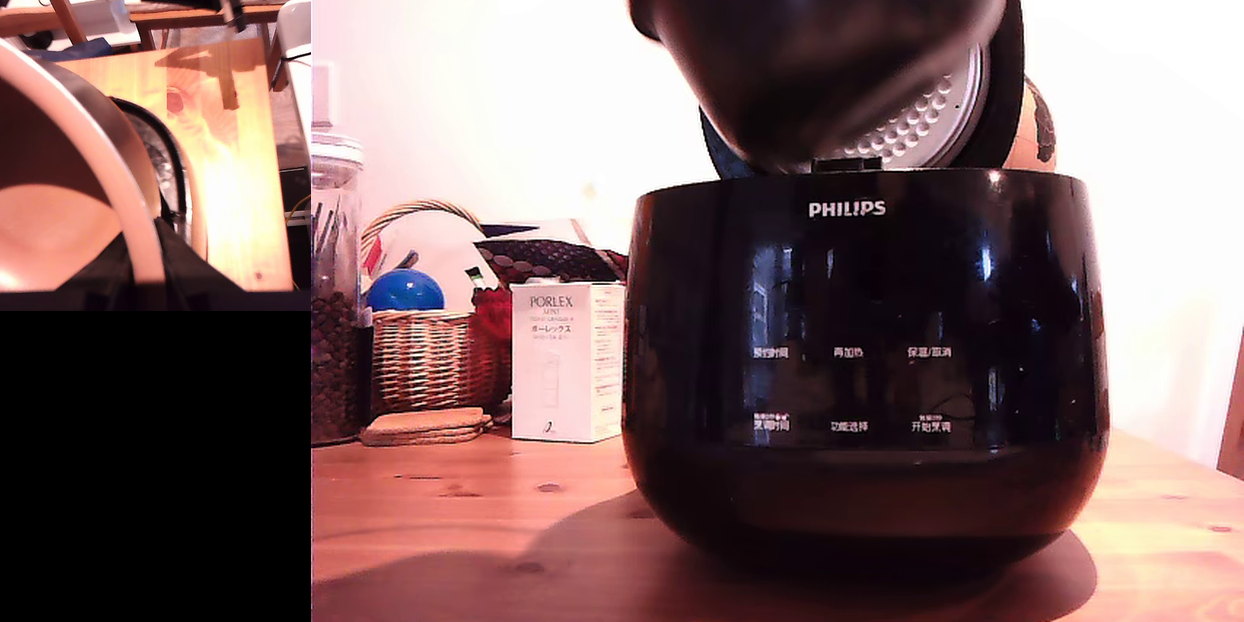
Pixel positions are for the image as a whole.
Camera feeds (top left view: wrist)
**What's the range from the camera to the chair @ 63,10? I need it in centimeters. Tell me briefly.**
In this image, the depth of the chair @ 63,10 is roughly 66.5 centimeters.

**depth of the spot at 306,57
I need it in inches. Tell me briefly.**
Seen from the camera, the spot at 306,57 lies at a depth of 18.7 inches.

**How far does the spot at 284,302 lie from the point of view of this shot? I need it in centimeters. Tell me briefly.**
From the lens, the spot at 284,302 is about 5.6 centimeters away.

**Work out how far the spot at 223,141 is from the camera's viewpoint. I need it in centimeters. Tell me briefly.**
The camera is separated from the spot at 223,141 by 45.6 centimeters.

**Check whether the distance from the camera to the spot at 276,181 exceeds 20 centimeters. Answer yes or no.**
yes

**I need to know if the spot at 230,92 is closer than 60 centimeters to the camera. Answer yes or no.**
yes

